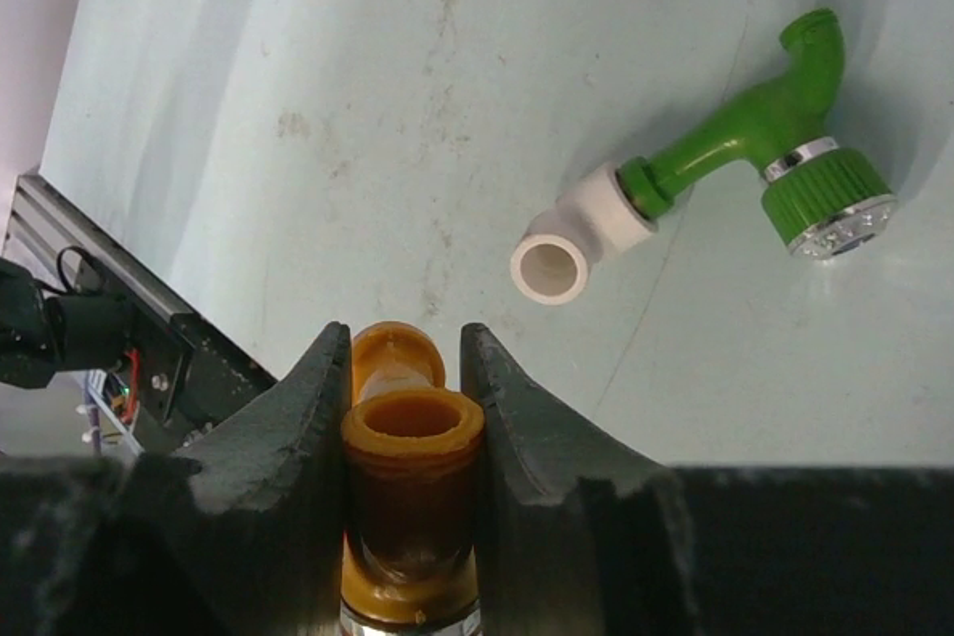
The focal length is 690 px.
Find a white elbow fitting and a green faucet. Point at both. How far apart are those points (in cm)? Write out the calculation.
White elbow fitting: pixel (593, 225), depth ~ 29.1 cm
Green faucet: pixel (829, 201), depth ~ 23.6 cm
Offset in the image plane ~ 6.8 cm
Depth offset = 29.1 - 23.6 = 5.5 cm
Distance = sqrt(offset in the image plane**2 + depth offset**2) = sqrt(6.8**2 + 5.5**2) = 8.7 cm
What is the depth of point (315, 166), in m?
0.46
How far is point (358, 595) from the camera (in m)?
0.12
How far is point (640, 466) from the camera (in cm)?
7.4
